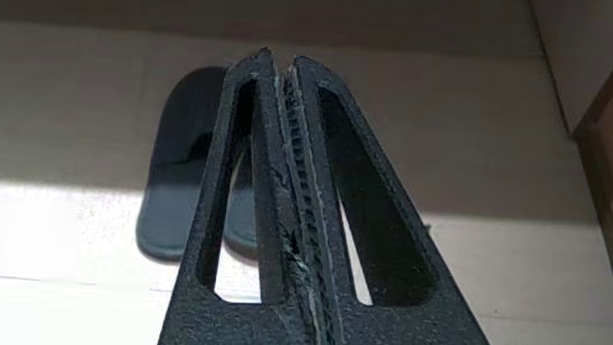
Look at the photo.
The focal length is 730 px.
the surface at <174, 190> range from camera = 84.2 cm
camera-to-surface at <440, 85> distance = 100.3 cm
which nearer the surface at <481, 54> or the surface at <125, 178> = The surface at <125, 178>
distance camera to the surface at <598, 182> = 91.6 cm
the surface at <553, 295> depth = 84.7 cm
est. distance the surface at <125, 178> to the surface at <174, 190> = 6.9 cm
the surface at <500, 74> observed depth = 102.9 cm
